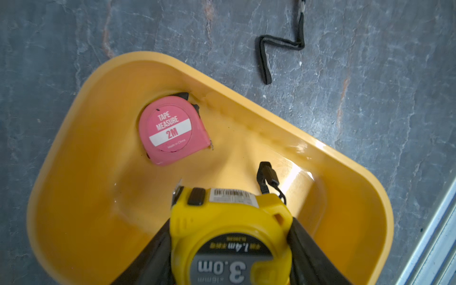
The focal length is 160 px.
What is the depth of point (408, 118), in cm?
18.6
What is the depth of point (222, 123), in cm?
17.0
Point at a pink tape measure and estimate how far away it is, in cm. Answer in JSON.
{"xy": [173, 134], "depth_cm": 14.9}
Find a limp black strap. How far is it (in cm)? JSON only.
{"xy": [265, 39], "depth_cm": 17.0}
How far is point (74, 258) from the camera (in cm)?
11.1
